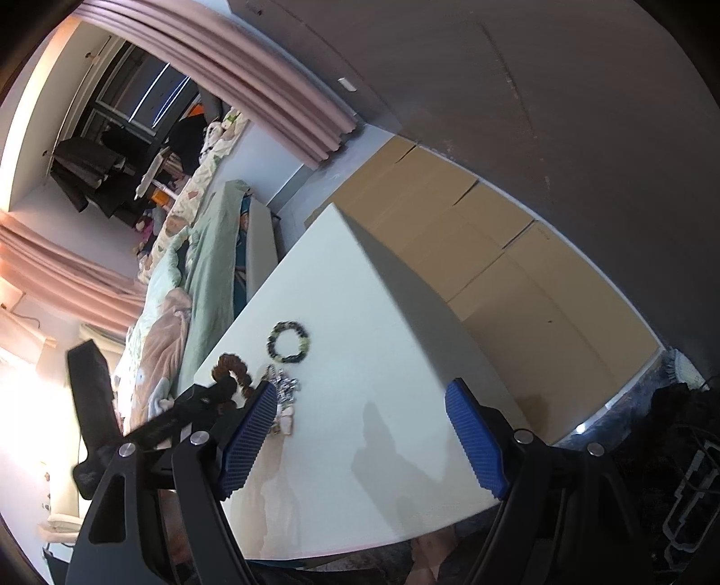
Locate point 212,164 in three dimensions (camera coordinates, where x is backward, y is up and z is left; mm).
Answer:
(-1407, 916, 937)

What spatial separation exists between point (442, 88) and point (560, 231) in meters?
0.449

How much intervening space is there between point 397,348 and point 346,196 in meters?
1.200

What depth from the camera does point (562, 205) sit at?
44.3 centimetres

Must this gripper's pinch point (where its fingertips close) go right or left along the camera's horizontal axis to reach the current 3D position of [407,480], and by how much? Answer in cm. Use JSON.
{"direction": "right", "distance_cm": 2.9}

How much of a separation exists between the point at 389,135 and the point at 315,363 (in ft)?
4.624

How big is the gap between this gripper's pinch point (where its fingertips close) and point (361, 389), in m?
0.084

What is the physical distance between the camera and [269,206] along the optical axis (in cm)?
175.6

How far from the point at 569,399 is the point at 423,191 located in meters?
0.805

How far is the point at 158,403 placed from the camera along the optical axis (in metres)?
0.505

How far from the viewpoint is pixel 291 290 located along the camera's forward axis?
13.41 inches

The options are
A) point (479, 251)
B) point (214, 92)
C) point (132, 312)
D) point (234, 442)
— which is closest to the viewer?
point (234, 442)

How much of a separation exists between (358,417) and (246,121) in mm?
1765

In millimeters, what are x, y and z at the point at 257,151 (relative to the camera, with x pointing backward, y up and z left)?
(-1471, 991, 650)

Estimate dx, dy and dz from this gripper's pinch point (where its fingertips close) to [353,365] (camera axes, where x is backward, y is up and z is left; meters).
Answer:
(-0.095, -0.010, 0.007)

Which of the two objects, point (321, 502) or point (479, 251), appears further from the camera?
point (479, 251)

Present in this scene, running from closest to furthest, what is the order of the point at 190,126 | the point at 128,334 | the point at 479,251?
the point at 479,251
the point at 128,334
the point at 190,126

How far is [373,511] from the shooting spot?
0.155 metres

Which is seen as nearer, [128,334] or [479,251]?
[479,251]

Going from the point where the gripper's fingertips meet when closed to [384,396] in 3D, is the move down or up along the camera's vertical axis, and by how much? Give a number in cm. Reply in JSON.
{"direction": "down", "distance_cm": 2.6}

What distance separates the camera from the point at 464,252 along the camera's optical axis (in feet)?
2.345

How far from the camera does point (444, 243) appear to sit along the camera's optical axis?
772mm

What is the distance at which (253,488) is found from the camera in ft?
0.822

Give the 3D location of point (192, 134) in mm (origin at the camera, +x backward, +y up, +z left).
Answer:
(-1511, 1320, 1277)

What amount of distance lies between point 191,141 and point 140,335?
1457 mm

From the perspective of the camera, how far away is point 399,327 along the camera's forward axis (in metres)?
0.205
